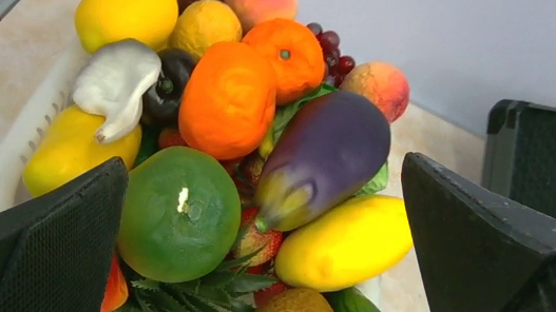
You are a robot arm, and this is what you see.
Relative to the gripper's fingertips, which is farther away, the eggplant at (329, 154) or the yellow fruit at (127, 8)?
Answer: yellow fruit
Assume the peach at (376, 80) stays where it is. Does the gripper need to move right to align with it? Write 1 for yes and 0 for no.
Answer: 1
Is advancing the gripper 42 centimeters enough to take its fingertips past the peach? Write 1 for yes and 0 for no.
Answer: 1
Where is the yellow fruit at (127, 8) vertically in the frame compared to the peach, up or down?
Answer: up
